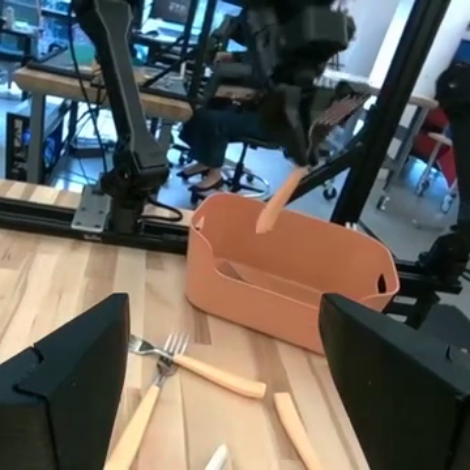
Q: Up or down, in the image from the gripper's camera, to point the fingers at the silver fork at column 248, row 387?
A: Down.
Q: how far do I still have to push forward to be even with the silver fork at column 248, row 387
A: 28.4 cm.
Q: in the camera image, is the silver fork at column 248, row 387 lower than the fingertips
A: Yes.
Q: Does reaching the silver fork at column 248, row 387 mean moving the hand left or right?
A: Right.
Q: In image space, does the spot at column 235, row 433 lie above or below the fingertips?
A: Below.
